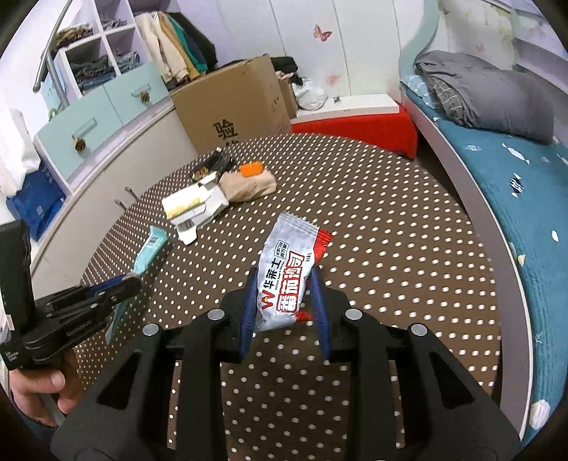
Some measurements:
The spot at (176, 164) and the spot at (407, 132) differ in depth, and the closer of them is the spot at (176, 164).
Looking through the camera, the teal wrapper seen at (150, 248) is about 20.7 centimetres away.
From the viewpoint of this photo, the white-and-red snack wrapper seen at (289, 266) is 11.3 centimetres away.
